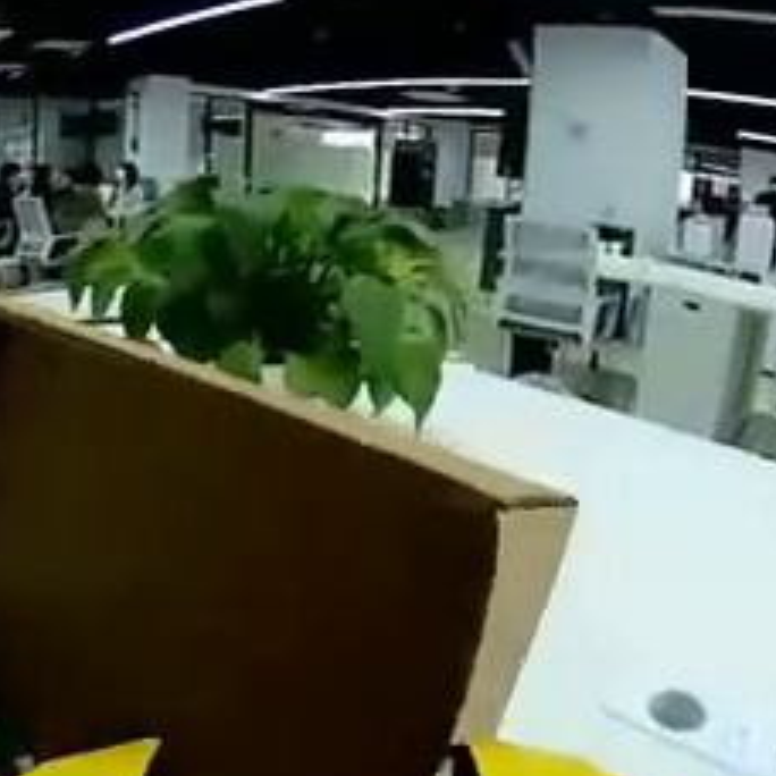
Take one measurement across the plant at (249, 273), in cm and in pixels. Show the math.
Actual size ≈ 34.8 cm
Endpoints: (115, 232), (456, 337)
Size in pixels = √((456 - 115)² + (337 - 232)²) = 357 px
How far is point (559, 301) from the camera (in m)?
3.145
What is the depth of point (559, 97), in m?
5.074
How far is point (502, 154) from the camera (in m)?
5.437
